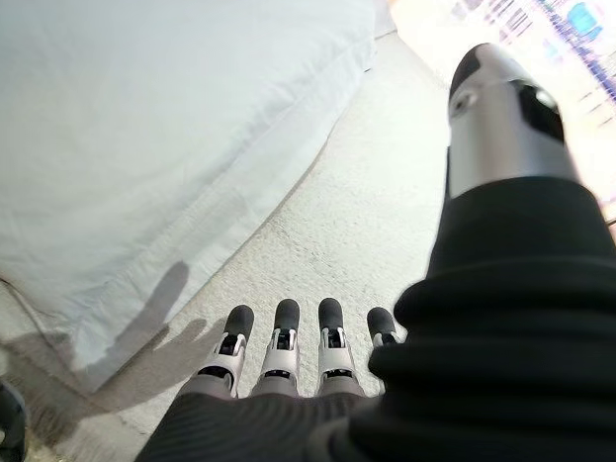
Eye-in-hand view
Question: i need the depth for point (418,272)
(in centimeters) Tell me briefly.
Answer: Approximately 28.9 centimetres.

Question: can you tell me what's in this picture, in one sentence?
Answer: a robot hand with silver and black fingers reaches over a pale, textured surface, with a big piece of white fabric on the left and something with colourful printing in the top right corner.

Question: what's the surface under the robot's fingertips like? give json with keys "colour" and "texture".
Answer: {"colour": "off-white", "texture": "slightly rough, like carpet"}

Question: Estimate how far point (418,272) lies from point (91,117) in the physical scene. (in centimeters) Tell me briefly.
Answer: Approximately 28.9 centimetres.

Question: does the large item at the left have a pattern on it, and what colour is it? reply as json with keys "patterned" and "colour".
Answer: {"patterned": false, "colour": "white"}

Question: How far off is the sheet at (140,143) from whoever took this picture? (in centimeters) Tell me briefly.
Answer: The camera is 21.9 centimetres from the sheet at (140,143).

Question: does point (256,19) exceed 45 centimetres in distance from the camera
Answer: no

